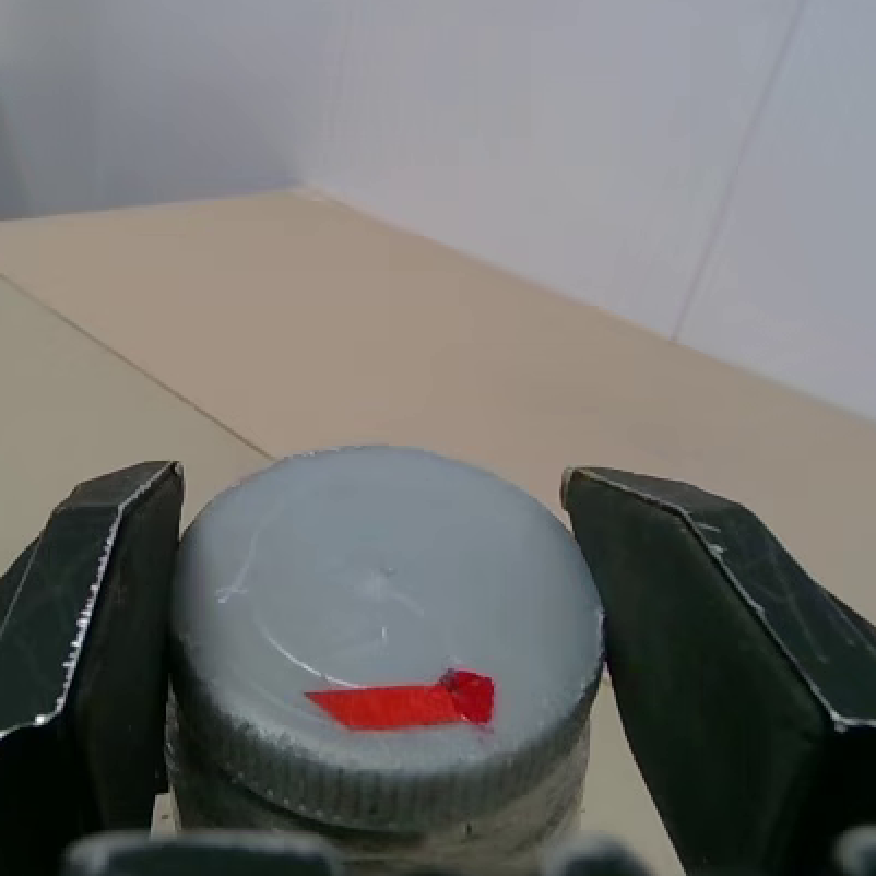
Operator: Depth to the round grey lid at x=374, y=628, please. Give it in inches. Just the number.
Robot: 3.0
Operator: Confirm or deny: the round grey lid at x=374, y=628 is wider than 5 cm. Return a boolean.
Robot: False
